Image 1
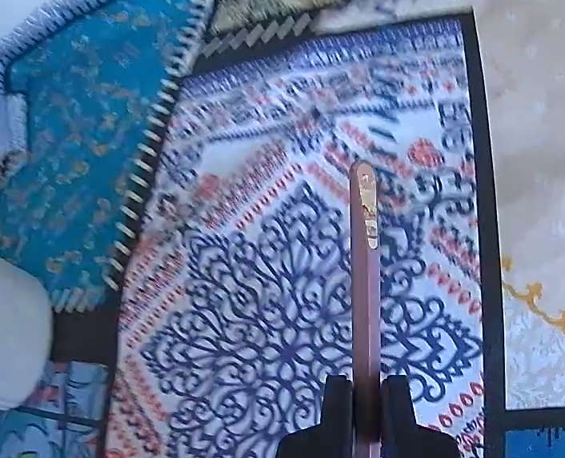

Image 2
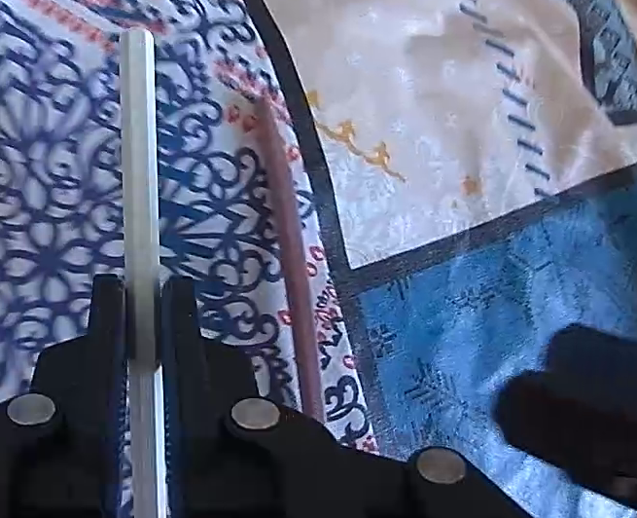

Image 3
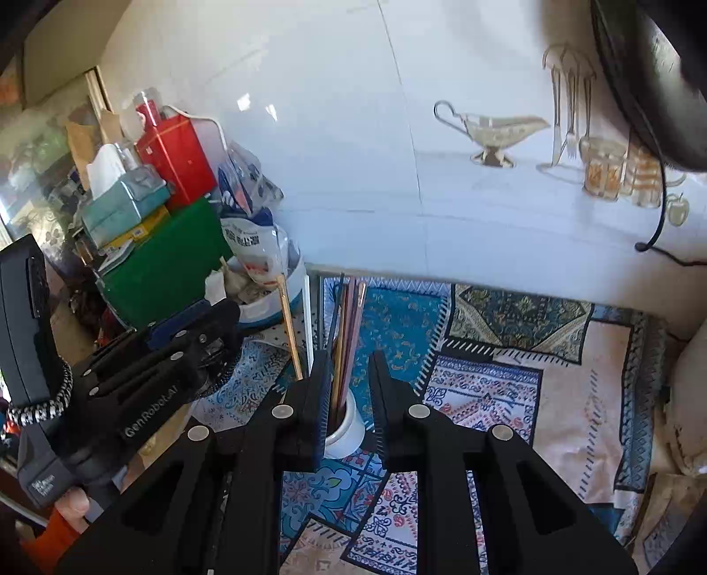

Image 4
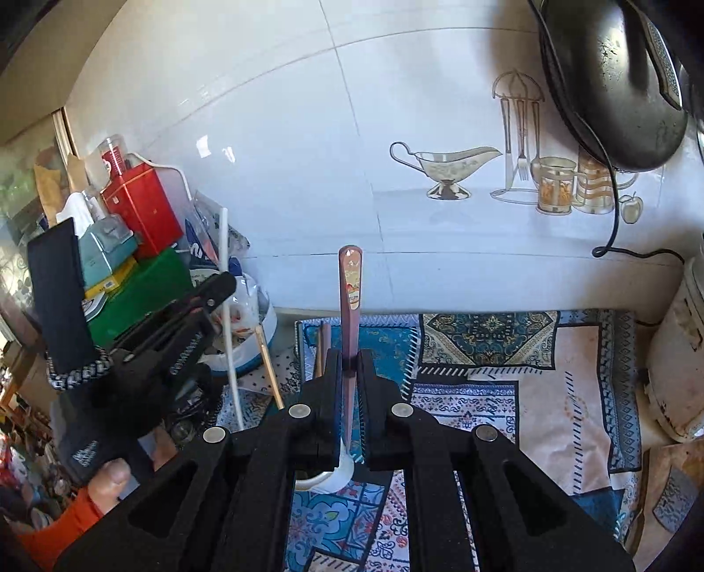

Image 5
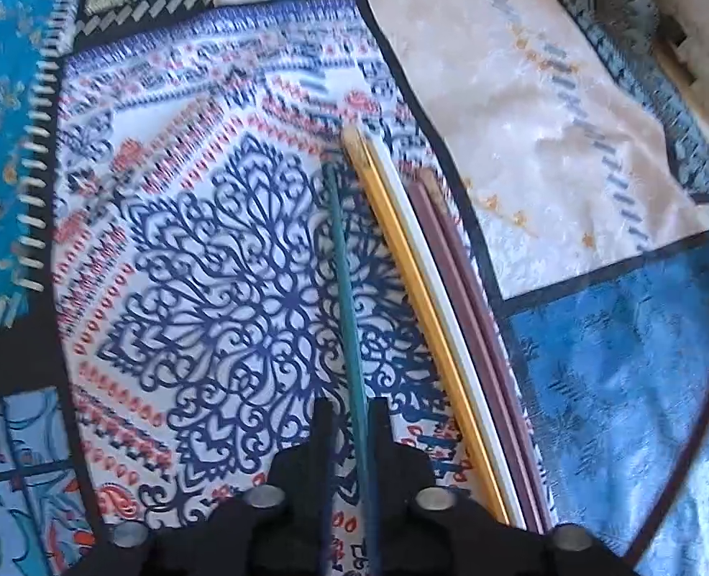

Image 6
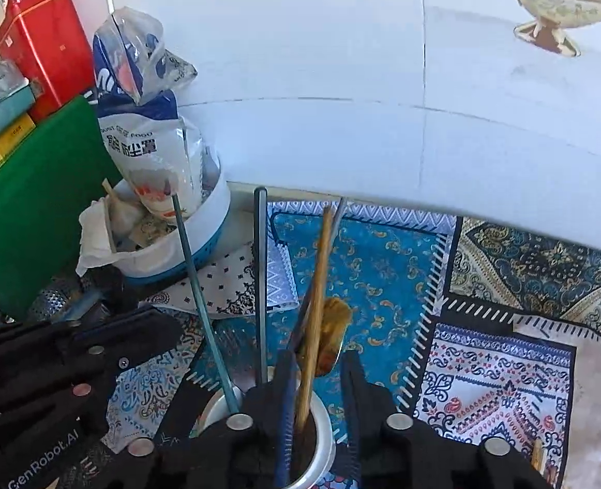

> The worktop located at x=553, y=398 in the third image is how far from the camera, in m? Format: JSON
{"answer_m": 0.284}
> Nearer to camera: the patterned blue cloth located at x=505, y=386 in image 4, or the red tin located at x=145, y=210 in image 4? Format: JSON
{"answer": "patterned blue cloth"}
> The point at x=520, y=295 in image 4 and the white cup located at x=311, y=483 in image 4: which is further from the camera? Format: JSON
{"answer": "point at x=520, y=295 in image 4"}
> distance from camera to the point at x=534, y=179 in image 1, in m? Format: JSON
{"answer_m": 0.175}
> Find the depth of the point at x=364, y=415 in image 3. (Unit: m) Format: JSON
{"answer_m": 0.359}
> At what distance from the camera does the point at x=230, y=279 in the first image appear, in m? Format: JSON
{"answer_m": 0.217}
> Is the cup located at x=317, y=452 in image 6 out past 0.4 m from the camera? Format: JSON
{"answer": false}
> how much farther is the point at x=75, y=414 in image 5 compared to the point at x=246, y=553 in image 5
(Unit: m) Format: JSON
{"answer_m": 0.072}
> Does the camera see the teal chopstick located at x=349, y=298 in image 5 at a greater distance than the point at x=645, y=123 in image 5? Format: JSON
{"answer": false}
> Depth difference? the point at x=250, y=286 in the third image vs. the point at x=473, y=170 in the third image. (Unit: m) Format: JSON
{"answer_m": 0.234}
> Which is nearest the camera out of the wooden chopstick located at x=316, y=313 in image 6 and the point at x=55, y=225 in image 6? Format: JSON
{"answer": "wooden chopstick located at x=316, y=313 in image 6"}
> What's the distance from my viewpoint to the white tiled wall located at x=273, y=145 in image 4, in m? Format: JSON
{"answer_m": 0.335}
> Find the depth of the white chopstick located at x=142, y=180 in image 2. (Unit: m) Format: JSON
{"answer_m": 0.124}
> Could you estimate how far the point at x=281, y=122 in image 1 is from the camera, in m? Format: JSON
{"answer_m": 0.246}
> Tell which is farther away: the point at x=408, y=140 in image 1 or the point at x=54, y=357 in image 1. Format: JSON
{"answer": "point at x=54, y=357 in image 1"}
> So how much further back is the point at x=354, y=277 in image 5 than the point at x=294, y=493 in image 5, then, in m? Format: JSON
{"answer_m": 0.087}
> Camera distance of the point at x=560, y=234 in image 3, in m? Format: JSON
{"answer_m": 0.268}
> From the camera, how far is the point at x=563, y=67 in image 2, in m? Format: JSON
{"answer_m": 0.246}
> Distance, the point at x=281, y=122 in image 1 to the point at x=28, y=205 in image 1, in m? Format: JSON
{"answer_m": 0.198}
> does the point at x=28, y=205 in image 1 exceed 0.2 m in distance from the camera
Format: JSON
{"answer": true}
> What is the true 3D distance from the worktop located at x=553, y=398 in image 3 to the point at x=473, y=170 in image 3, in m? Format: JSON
{"answer_m": 0.331}
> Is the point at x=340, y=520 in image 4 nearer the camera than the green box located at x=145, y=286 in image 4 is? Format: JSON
{"answer": true}
